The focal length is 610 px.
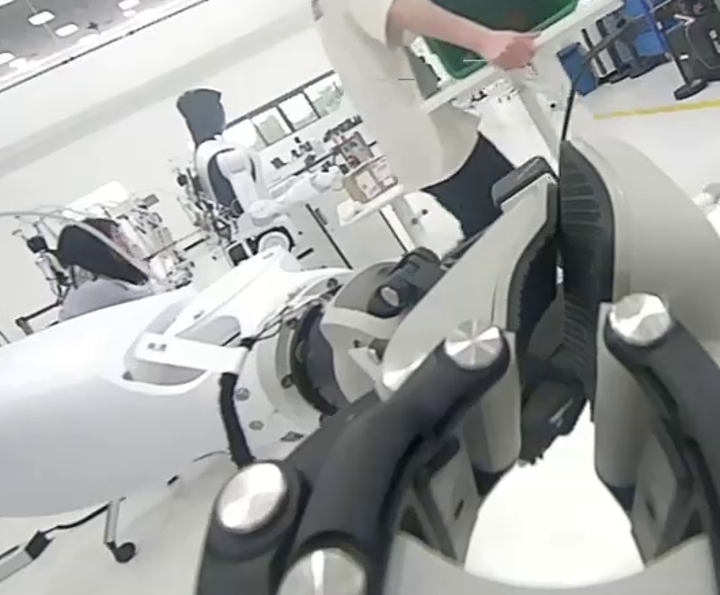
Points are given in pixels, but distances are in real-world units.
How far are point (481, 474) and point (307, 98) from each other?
6488 millimetres

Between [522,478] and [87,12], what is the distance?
289.00 inches

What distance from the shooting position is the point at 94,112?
6.694 meters

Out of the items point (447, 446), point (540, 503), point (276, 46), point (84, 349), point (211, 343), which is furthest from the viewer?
point (276, 46)

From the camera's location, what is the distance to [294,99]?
6.457 m

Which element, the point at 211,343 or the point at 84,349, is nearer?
the point at 211,343

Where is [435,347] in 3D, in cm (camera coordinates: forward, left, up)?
(9.1, -1.1, -0.7)

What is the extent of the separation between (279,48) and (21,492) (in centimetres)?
671.0

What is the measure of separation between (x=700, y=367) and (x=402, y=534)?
0.041 m

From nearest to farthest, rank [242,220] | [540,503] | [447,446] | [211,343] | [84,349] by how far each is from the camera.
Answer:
1. [447,446]
2. [211,343]
3. [84,349]
4. [540,503]
5. [242,220]

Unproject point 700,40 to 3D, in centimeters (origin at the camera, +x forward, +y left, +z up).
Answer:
(335.1, -218.8, 167.1)

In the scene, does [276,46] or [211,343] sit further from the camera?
[276,46]

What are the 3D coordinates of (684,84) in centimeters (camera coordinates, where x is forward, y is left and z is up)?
(351.7, -213.3, 140.2)

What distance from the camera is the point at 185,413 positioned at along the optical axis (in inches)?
13.99

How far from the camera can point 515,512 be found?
50.9 centimetres

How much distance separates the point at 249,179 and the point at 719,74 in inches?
115.79

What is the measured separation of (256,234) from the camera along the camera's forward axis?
3108 millimetres

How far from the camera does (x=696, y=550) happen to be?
0.063 m

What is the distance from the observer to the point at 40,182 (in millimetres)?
6781

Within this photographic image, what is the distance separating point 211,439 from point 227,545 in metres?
0.282

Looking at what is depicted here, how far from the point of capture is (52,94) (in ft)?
21.865

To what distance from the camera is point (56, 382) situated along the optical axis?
39.6cm
